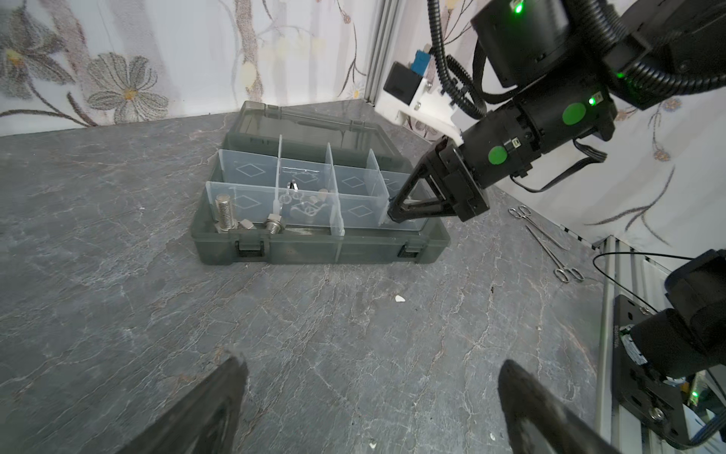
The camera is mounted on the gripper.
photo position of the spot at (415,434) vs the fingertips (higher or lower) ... Lower
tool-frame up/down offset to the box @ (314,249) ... Down by 6.5 cm
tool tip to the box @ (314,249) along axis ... 17.9 cm
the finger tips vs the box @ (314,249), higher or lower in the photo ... Lower
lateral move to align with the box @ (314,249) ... Left by 6.2 cm
